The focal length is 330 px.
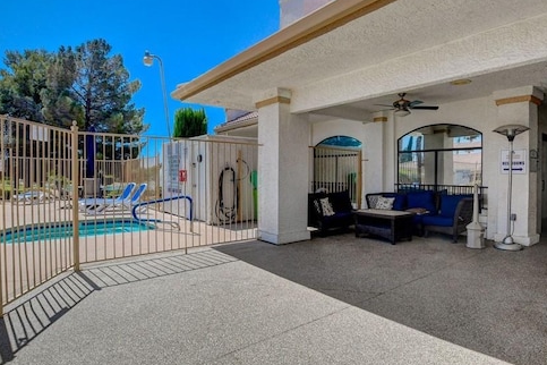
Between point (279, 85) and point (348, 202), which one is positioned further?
point (348, 202)

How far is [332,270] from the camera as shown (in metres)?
4.72

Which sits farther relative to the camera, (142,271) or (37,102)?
(37,102)

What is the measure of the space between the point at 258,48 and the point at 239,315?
3427 millimetres

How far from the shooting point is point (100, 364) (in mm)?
2544

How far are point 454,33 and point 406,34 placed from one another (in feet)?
1.85

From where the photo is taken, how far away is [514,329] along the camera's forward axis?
2.77 m

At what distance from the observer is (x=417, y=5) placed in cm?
302

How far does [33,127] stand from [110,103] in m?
16.6

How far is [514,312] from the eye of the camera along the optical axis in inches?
122

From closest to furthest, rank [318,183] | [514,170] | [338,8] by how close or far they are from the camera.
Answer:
1. [338,8]
2. [514,170]
3. [318,183]

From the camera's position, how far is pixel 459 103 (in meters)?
7.31

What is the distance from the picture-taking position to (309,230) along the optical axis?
288 inches

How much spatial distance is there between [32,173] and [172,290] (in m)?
2.10

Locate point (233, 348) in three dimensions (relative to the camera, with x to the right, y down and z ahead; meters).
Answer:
(-0.29, 1.28, 2.68)

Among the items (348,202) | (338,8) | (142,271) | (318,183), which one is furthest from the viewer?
(318,183)

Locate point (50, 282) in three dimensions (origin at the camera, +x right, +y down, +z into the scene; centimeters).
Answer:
(-272, 123, 447)

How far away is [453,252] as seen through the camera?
18.3ft

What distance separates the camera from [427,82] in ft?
13.9

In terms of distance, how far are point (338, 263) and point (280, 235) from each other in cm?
166

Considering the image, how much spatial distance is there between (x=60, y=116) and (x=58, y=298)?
16474 millimetres

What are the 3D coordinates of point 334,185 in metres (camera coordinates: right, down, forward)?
(1.95, 0.08, 10.27)

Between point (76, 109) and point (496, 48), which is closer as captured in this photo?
point (496, 48)
